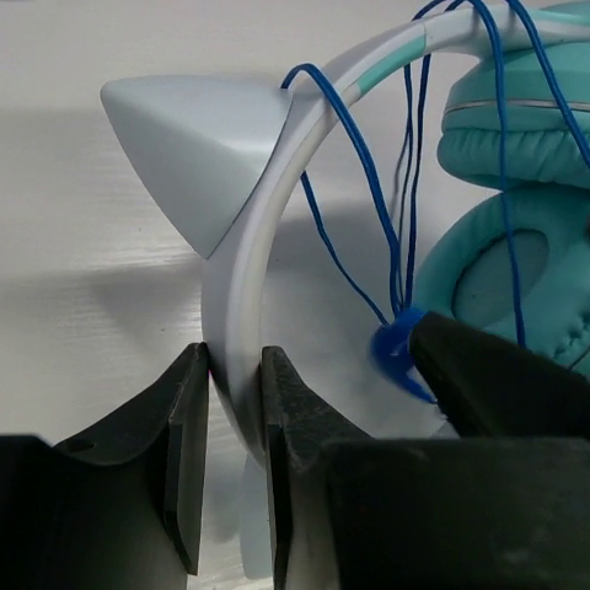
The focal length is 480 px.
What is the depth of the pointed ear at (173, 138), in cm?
13.0
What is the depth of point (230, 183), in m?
0.124
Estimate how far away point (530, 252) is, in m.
0.158
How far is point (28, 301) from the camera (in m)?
0.193
